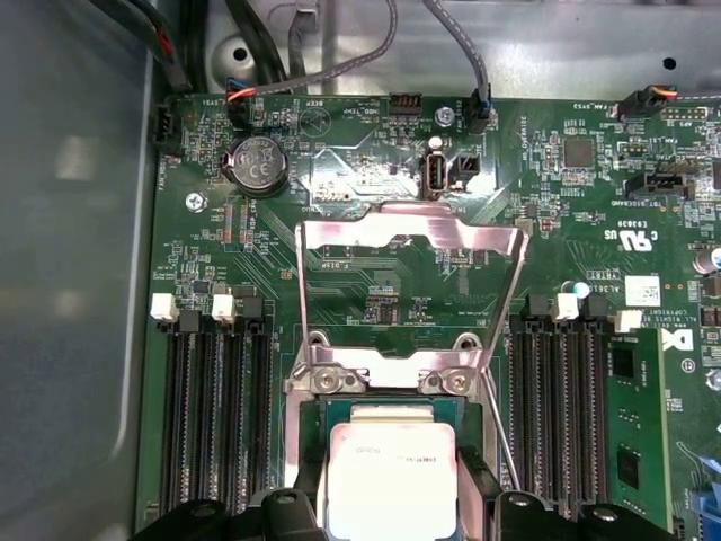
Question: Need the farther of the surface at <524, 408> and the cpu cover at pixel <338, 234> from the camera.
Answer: the surface at <524, 408>

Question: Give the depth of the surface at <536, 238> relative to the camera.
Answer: around 16.8 cm

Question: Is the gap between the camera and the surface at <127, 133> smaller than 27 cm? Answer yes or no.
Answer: yes

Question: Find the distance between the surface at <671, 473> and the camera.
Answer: around 16.0 cm

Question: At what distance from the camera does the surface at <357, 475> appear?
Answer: around 14.4 cm

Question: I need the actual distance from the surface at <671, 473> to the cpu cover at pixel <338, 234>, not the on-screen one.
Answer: around 15.0 cm

